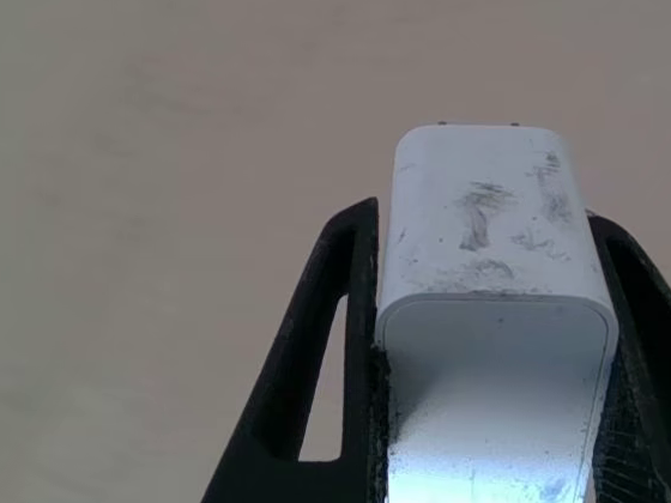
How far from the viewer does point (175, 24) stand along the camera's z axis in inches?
12.93

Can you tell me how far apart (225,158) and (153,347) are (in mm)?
80

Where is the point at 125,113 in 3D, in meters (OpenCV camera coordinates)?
(-0.082, -0.054, 0.317)

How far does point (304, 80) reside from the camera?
1.091 ft

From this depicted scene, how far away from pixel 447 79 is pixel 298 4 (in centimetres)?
7.1

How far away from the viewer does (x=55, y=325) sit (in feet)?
0.973

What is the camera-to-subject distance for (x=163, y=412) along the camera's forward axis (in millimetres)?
296

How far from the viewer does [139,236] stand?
12.13 inches

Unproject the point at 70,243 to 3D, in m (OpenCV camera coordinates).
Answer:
(-0.098, -0.003, 0.303)

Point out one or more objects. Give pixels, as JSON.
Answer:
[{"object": "adapter", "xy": [494, 350]}]

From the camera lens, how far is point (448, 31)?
34.3 centimetres

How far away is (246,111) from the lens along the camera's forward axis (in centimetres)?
32.6

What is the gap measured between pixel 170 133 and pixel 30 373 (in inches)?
4.11

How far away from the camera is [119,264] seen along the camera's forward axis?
0.305m

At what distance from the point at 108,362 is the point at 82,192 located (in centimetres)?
6.6
